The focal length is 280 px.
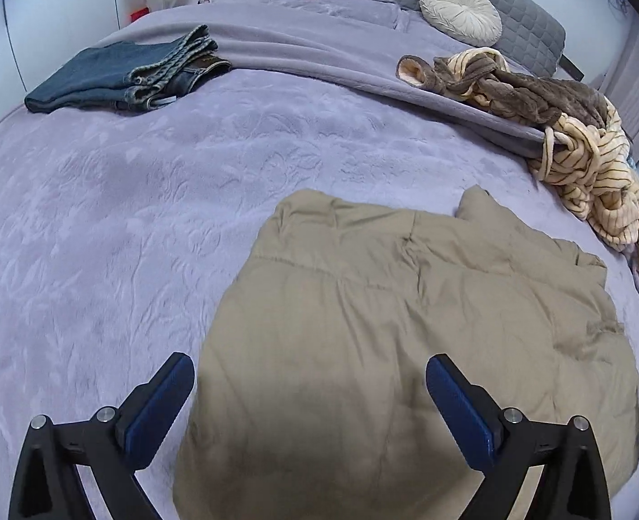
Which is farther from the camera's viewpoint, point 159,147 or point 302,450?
point 159,147

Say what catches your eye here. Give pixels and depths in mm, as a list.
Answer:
- lavender bed cover (80, 260): 173 mm

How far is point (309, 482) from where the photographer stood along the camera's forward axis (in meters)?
0.114

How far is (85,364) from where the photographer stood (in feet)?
0.459

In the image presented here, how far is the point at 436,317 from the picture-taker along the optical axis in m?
0.165

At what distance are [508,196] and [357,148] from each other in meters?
0.236

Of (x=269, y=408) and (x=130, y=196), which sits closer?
(x=269, y=408)

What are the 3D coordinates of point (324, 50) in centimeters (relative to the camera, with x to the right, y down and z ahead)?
(1.3, -37.2, 40.1)

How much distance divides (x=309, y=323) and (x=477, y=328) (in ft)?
0.367

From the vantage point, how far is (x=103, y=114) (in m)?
0.275

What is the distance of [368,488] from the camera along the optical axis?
113 millimetres

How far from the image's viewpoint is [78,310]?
0.155m

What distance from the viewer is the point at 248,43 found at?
0.396 m

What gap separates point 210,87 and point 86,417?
1.396ft

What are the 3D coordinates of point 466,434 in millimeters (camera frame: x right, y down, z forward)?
(50, 57, 71)

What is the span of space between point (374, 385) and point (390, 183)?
0.209 meters

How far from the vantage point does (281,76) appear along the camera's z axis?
0.376 metres

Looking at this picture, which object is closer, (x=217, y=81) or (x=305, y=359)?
(x=305, y=359)
